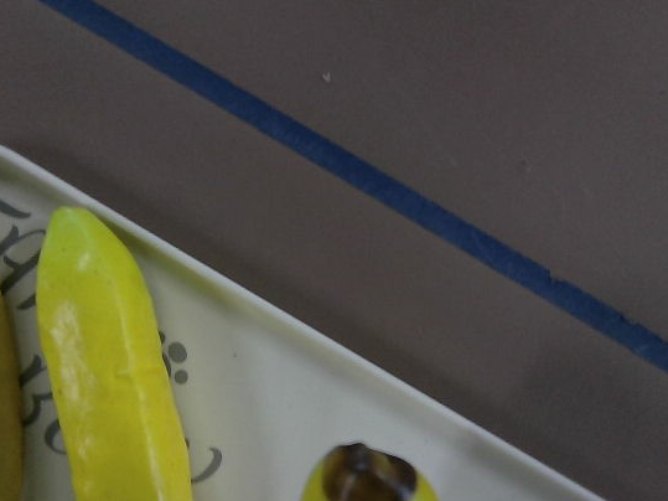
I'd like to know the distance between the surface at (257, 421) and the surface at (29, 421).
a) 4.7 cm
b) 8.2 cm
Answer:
b) 8.2 cm
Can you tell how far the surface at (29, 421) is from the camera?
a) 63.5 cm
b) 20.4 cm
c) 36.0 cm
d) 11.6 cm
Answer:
b) 20.4 cm
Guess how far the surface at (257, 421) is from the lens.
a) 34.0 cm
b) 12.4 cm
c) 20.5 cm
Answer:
c) 20.5 cm
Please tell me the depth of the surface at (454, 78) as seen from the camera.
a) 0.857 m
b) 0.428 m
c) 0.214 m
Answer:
c) 0.214 m
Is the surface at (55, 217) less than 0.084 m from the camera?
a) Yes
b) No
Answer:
b) No
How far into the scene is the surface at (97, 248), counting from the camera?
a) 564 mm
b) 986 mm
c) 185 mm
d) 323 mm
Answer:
c) 185 mm
